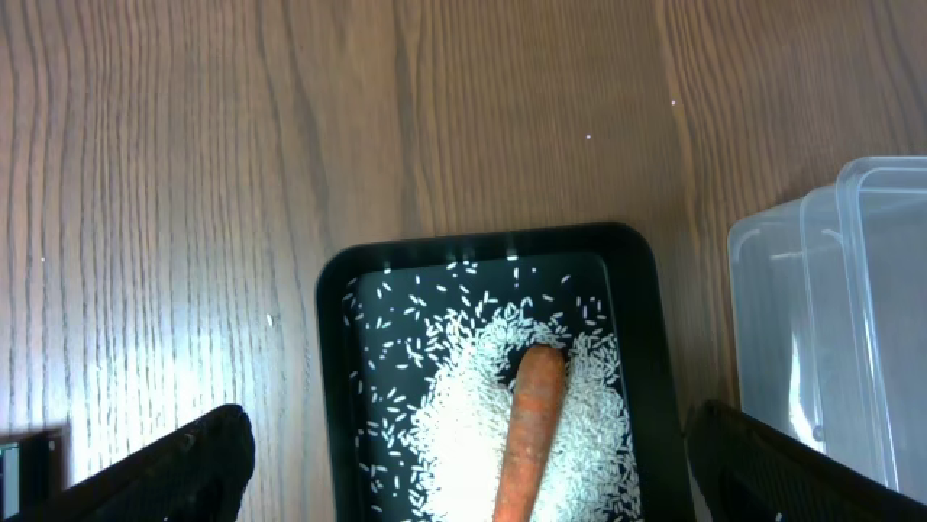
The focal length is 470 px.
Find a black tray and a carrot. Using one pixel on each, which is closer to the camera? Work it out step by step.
Black tray: pixel (603, 248), depth ≈ 29.5 cm
Carrot: pixel (542, 369), depth ≈ 26.4 cm
Comparison: 26.4 < 29.5
Closer: carrot
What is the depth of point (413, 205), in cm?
29.0
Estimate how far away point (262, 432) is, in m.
0.26
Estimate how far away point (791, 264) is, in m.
0.27
